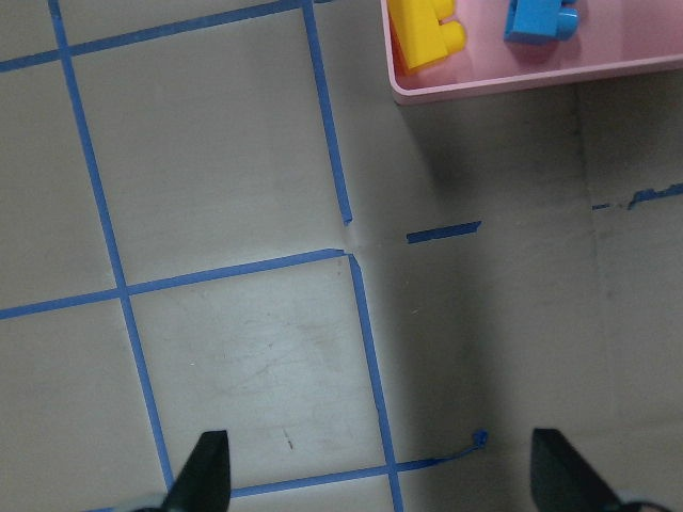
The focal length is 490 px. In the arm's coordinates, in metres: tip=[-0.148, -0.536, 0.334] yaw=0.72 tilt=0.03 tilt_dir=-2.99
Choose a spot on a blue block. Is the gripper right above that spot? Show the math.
Blue block: pixel (537, 21)
Where the gripper would land: (368, 282)
Error right in the image ≈ 0.147 m
Error up in the image ≈ 0.231 m
Image right, in the arm's axes = (cos(yaw), sin(yaw)) = (cos(0.72), sin(0.72)) = (0.752, 0.659)
Image up, in the arm's axes = (-sin(yaw), cos(yaw)) = (-0.659, 0.752)
Move = error right × image right + error up × image up = 0.147 × (0.752, 0.659) + 0.231 × (-0.659, 0.752) = (-0.042, 0.271) m
New position = tip + move = (-0.148, -0.536) + (-0.042, 0.271) = (-0.190, -0.265) m
Distance to move = √((-0.042)² + 0.271²) = 0.274 m
Lined up (within 0.02 m)? 0.274 ≥ 0.02, so no
